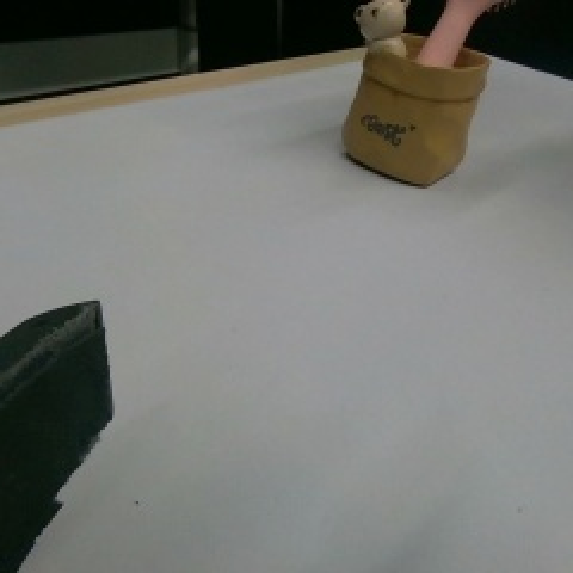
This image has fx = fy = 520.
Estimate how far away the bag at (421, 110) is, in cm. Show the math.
Real span ~ 7.5 cm
Opposite edges: (356, 91), (468, 124)
Apparent span = sqrt((468 - 356)**2 + (124 - 91)**2) = 117 px
Distance = focal length * real span / apparent span = 520 * 7.5 / 117 = 33.3 cm
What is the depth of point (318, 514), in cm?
15.5
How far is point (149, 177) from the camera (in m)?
0.318
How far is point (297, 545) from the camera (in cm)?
14.7
